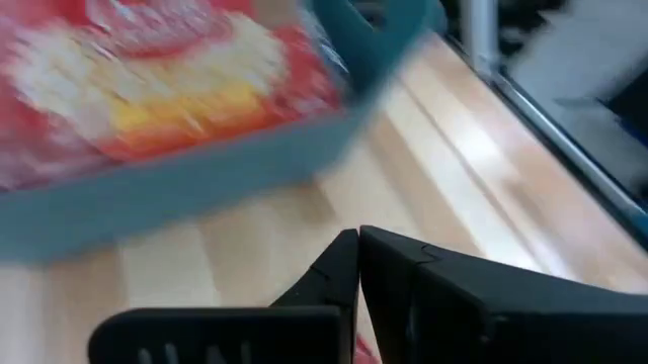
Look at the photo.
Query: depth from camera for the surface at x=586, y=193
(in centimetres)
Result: 28.2 cm
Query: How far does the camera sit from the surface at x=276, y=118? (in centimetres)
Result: 16.1 cm
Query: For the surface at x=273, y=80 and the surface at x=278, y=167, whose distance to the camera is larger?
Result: The surface at x=278, y=167
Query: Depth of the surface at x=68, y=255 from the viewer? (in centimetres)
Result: 17.7 cm
